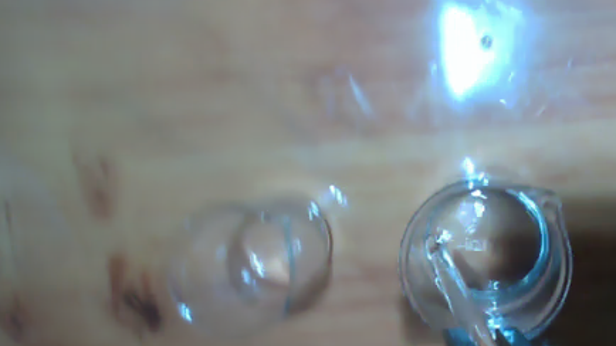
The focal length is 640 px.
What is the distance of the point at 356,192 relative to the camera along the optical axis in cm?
41.3

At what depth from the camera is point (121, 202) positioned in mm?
460

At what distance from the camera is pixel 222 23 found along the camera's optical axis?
1.401 ft

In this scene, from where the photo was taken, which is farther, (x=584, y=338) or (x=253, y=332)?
(x=253, y=332)

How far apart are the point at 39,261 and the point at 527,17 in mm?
374

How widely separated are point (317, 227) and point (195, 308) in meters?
0.11

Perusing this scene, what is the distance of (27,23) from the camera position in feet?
1.53

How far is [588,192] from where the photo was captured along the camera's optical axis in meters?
0.37

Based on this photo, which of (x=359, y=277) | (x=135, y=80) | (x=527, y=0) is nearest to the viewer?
(x=527, y=0)

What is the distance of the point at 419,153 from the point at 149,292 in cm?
21.3

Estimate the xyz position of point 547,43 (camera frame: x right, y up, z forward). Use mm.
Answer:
(142, 77, 373)

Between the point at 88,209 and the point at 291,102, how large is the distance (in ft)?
0.54

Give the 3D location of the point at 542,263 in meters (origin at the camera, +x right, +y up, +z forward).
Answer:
(0.144, -0.055, 0.380)

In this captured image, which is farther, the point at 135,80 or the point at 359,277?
the point at 135,80

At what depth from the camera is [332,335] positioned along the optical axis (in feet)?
1.40

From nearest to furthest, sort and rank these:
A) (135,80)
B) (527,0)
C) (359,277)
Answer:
1. (527,0)
2. (359,277)
3. (135,80)

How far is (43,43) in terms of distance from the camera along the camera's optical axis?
464 mm

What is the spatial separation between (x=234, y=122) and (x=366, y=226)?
0.364ft

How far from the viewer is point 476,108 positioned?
38.8 cm

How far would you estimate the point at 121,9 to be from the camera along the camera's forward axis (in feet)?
1.46

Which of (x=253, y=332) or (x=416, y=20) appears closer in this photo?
(x=416, y=20)

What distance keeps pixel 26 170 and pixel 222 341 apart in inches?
7.24

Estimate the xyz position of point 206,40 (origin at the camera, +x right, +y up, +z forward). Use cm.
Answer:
(-6.5, 8.6, 43.1)
